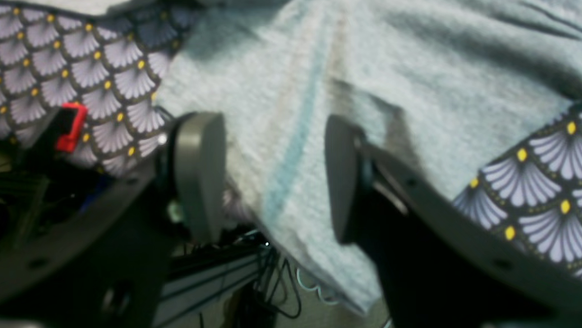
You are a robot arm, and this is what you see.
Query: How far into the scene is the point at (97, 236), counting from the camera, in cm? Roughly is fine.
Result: ~6 centimeters
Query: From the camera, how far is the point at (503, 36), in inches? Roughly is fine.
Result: ~6 inches
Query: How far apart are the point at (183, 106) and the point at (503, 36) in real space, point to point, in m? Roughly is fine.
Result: ~0.18 meters
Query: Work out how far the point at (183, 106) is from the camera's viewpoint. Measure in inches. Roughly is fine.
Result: ~7 inches
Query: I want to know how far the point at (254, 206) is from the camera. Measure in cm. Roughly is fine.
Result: ~16 centimeters
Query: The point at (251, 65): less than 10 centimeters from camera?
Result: No
